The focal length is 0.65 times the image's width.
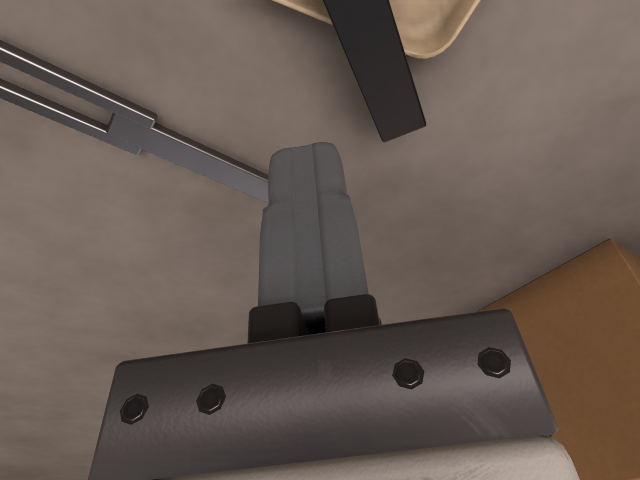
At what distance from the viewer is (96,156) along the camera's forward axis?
303 mm

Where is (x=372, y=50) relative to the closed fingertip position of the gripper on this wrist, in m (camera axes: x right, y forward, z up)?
(0.030, 0.084, 0.073)

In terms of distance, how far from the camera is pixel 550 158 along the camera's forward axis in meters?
0.334

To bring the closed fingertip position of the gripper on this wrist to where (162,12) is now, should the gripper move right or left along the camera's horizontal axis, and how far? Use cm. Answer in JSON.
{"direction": "left", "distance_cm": 8.2}

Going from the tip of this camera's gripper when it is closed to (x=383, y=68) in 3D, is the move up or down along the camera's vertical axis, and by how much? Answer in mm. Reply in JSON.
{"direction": "up", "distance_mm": 67}

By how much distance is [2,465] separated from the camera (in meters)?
0.917

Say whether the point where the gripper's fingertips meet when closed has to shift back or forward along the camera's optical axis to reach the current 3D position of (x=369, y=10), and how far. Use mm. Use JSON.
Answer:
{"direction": "forward", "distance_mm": 69}

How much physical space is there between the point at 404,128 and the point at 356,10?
0.247ft

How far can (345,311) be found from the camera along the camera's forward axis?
8.3 cm

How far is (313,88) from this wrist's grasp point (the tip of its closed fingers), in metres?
0.163

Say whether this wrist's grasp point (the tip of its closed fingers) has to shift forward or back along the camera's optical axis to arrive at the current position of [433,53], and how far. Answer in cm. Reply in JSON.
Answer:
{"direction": "forward", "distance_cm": 10.6}

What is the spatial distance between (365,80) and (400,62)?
0.065ft

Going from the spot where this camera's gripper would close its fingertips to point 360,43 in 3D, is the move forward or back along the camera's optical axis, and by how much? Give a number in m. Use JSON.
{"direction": "forward", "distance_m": 0.081}

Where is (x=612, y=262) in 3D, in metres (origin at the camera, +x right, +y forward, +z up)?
(0.284, 0.411, -0.022)

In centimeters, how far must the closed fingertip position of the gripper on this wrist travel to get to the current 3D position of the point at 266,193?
20.7

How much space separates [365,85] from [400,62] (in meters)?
0.021

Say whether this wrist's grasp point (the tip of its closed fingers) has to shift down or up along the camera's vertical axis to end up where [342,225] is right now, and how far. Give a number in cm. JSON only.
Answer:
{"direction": "down", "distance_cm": 1.9}

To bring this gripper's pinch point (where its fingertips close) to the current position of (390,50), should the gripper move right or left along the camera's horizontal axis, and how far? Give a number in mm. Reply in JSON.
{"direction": "right", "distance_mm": 39}

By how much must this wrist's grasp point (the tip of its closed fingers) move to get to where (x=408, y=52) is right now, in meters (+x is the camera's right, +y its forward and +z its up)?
(0.053, 0.105, 0.081)

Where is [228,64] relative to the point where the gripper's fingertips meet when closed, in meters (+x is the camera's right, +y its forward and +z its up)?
(-0.052, 0.128, 0.084)
